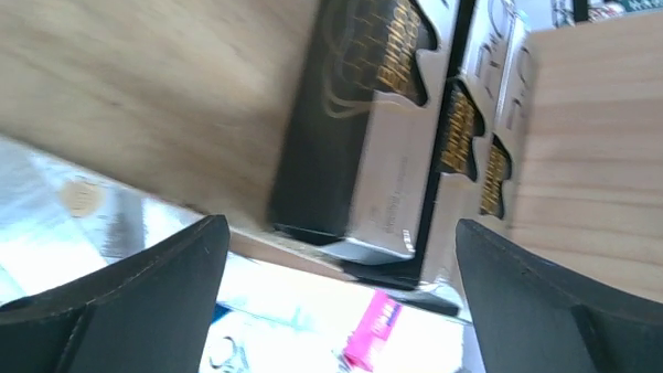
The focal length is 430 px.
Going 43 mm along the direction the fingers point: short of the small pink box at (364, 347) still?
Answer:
yes
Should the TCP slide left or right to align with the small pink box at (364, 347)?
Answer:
From what I can see, right.
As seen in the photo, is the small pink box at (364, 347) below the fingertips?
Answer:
Yes.
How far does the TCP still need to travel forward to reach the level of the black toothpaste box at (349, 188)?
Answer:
About 12 mm, forward only.
